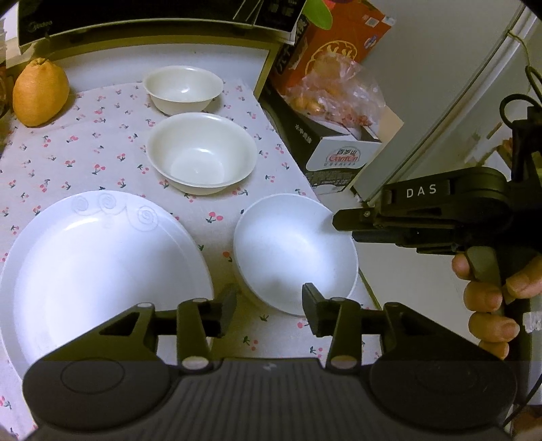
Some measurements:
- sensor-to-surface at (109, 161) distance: 0.235 m
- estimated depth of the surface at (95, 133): 0.245 m
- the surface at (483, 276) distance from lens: 0.111 m
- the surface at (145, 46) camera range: 0.287 m
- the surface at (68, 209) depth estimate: 0.154 m
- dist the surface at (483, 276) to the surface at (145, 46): 0.494 m
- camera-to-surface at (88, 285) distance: 0.163 m
